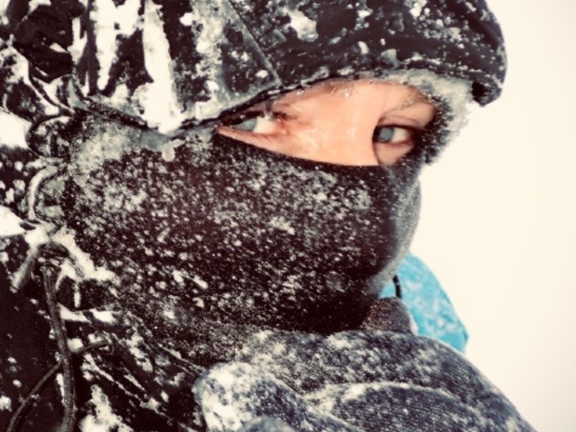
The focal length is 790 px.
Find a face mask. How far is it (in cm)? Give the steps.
Pixel: (235, 235)
Endpoints: (65, 216), (404, 250)
Size in pixels = √((404 - 65)² + (250 - 216)²) = 341 px
Real size ≈ 13.1 cm
Distance = focal length · real size / size in pixels = 790 · 13.1 / 341 = 30.3 cm
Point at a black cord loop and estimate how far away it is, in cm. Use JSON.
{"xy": [41, 384], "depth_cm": 31.8}
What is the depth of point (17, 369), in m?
0.327
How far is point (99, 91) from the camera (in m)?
0.283
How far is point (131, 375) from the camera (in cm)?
31.5
